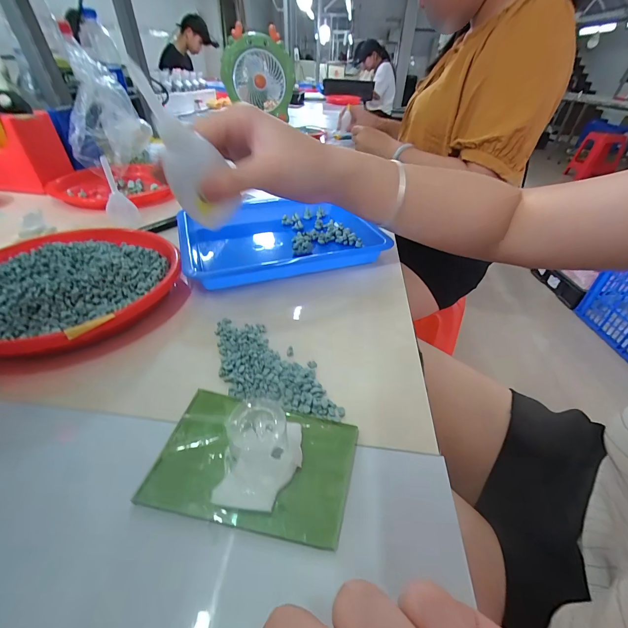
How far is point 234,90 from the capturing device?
45.29 inches

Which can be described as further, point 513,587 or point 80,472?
point 513,587

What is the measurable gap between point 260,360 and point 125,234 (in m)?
0.230

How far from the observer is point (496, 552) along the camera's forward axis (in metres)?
0.250

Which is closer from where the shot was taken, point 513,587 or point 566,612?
point 566,612

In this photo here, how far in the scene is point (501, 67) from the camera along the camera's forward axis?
20.79 inches

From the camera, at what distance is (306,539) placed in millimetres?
144

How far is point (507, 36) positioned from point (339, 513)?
736 millimetres

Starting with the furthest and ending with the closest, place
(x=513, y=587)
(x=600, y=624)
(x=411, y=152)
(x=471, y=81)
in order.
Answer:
(x=411, y=152)
(x=471, y=81)
(x=513, y=587)
(x=600, y=624)

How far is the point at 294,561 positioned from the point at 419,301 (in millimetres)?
726

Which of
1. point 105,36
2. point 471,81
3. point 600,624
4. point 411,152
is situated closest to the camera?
point 600,624

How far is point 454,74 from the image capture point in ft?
1.948

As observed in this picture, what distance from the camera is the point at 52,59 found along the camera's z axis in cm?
53.9

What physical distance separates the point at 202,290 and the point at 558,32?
0.720 metres

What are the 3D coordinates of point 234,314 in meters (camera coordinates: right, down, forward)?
(-0.069, 0.000, 0.269)

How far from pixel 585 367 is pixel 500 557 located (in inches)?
60.71

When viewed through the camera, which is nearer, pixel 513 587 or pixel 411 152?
pixel 513 587

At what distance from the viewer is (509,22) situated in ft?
1.675

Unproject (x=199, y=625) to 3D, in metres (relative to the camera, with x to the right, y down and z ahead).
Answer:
(-0.045, 0.124, 0.122)

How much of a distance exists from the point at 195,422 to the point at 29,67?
0.749 m

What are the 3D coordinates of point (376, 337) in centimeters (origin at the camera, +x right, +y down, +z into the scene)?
(5.3, 2.0, 25.9)

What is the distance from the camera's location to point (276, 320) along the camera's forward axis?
26.5cm

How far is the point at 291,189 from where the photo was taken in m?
0.243
